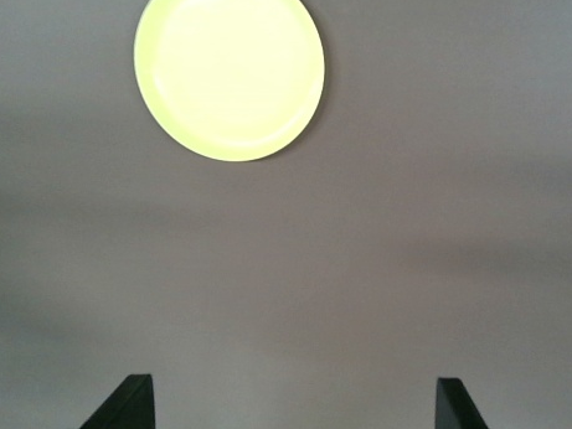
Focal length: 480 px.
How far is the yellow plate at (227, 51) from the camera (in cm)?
46.7
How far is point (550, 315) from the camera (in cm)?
55.5
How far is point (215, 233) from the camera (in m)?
0.538
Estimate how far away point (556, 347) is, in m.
0.568
